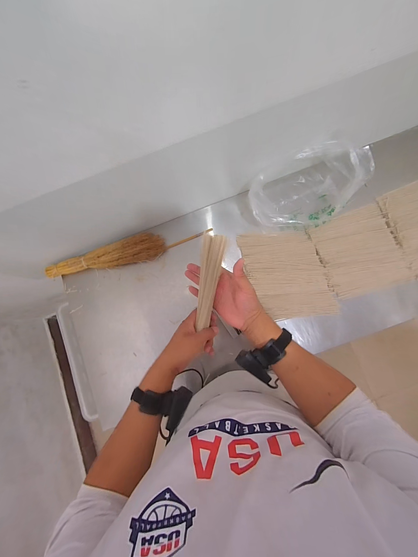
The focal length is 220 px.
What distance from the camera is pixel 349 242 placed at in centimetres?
73.1

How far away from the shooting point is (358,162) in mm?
623

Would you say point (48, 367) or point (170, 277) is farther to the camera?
point (48, 367)

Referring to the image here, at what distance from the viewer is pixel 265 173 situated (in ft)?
2.402

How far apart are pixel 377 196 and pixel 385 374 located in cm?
133.5

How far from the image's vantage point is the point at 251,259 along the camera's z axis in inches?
28.87

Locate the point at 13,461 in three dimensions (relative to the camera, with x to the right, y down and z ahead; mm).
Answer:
(-885, 829, 985)

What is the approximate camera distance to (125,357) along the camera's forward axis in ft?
2.350

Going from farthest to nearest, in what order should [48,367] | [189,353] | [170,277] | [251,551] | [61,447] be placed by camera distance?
1. [48,367]
2. [61,447]
3. [170,277]
4. [189,353]
5. [251,551]

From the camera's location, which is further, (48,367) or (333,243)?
(48,367)

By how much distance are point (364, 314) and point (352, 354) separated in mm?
1034

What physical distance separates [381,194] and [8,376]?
1840 millimetres

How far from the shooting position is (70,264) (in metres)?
0.745

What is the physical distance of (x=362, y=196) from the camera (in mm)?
741

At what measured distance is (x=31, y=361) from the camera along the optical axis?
126.1 centimetres

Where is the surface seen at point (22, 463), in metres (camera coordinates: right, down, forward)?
(-0.863, 0.854, 1.007)

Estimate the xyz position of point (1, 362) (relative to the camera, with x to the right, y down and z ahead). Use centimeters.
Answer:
(-106.2, 43.2, 111.5)

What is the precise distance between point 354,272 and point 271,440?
628mm

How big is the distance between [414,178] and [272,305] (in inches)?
25.62

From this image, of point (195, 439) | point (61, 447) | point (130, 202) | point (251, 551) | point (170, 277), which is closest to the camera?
point (251, 551)

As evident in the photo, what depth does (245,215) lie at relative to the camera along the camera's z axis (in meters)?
0.783

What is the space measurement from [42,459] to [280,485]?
1418 mm

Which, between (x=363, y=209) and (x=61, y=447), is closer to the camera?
(x=363, y=209)
